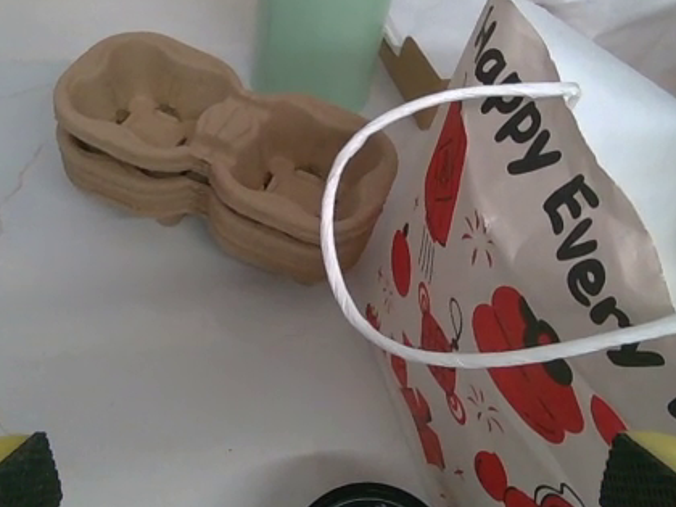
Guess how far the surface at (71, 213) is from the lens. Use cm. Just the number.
44.8
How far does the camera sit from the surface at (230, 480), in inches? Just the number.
14.4
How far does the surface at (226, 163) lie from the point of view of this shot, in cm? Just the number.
37.9
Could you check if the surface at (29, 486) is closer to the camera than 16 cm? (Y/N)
Y
